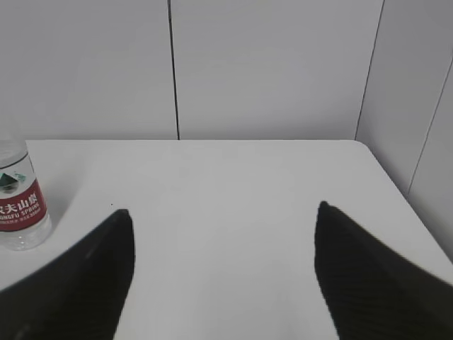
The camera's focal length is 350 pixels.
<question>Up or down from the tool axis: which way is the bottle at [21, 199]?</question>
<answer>Down.</answer>
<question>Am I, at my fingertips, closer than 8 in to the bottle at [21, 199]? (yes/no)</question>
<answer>No.</answer>
